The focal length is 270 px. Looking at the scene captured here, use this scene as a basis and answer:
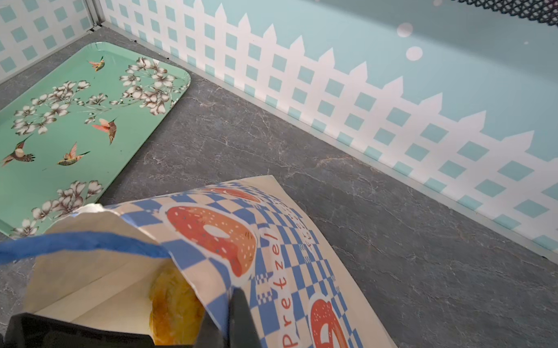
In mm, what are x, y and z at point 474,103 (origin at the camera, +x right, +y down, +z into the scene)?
(280, -100, 459)

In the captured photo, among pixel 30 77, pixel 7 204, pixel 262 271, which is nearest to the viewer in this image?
pixel 262 271

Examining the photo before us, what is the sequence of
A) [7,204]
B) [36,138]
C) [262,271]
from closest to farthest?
[262,271]
[7,204]
[36,138]

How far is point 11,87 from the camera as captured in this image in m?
0.510

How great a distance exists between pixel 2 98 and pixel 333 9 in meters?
0.701

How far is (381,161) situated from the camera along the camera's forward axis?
1.985ft

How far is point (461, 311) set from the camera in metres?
0.462

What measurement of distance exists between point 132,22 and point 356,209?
0.723 m

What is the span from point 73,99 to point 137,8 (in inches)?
11.43

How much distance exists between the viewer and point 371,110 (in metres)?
0.539

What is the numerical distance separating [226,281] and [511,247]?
59.2cm

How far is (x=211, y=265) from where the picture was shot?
97mm

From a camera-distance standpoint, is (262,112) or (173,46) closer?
(262,112)

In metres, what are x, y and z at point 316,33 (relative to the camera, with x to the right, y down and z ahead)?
(0.061, -0.233, 0.485)

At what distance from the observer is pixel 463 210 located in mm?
571

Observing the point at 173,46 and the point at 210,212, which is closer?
the point at 210,212

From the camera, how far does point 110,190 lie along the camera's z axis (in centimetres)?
44.0

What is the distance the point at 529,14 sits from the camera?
0.753 feet

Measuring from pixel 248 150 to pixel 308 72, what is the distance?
185 mm

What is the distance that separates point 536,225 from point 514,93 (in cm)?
24.5

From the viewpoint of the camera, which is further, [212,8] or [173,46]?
[173,46]

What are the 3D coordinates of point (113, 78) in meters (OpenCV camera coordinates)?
(-0.389, -0.212, 0.571)

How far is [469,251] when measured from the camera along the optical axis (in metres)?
0.517
